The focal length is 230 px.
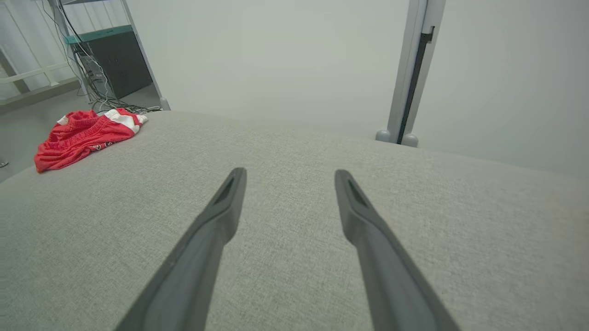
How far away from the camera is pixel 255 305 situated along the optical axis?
0.17 metres

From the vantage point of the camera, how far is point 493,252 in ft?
0.62

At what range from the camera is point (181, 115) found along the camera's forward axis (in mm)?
550

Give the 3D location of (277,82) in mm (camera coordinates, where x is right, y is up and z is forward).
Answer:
(-50, 252, 718)

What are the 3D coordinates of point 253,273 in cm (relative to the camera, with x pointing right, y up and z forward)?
(-3.4, -9.5, 19.1)

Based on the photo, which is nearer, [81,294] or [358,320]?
[358,320]

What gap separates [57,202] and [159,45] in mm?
805

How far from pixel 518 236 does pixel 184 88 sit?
1.07 m

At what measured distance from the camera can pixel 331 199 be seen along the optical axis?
0.832 ft

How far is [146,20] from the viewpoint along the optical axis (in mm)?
838

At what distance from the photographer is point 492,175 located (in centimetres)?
28.6

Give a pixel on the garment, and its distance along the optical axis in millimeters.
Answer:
(82, 135), 407 millimeters

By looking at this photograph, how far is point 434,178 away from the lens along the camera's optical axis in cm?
28.3

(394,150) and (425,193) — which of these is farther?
(394,150)

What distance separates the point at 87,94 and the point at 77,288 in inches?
99.43

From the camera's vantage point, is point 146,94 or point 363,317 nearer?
point 363,317

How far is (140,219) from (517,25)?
27.37 inches

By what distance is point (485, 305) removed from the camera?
0.16m
